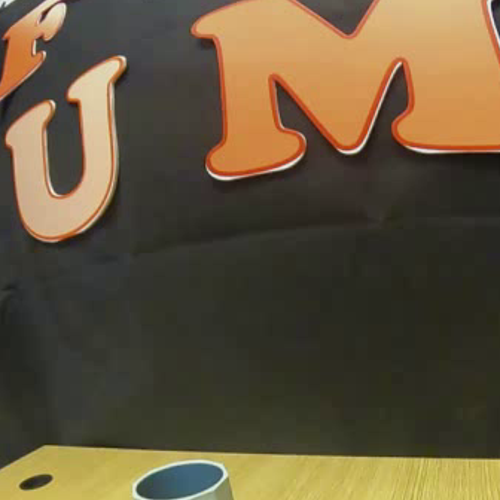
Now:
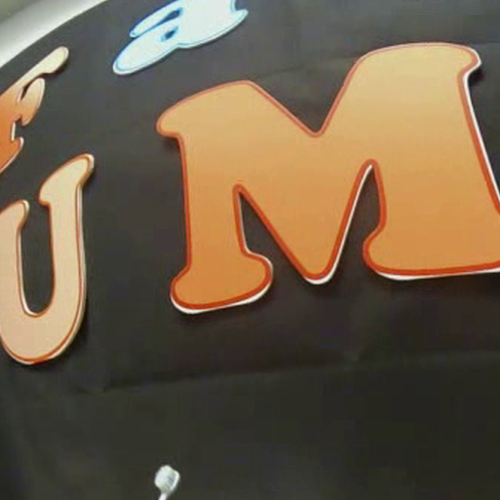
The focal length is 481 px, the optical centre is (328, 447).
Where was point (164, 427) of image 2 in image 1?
[195, 284]
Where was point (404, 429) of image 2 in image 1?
[425, 285]
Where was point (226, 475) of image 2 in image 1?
[253, 328]
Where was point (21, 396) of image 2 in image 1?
[44, 274]
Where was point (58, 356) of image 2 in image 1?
[86, 230]
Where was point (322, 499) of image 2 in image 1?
[345, 351]
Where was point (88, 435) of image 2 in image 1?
[116, 303]
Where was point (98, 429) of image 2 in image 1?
[127, 296]
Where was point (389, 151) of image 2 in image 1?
[417, 52]
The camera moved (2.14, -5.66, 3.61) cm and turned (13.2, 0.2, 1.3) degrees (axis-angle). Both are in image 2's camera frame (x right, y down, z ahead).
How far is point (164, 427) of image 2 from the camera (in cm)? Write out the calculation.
Same point in image 1: (195, 284)
Lens distortion: too large to triangulate
Depth by eye: about 50.7 cm
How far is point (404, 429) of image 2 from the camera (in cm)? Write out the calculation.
Same point in image 1: (425, 285)
Lens distortion: too large to triangulate
Depth by eye: about 42.1 cm
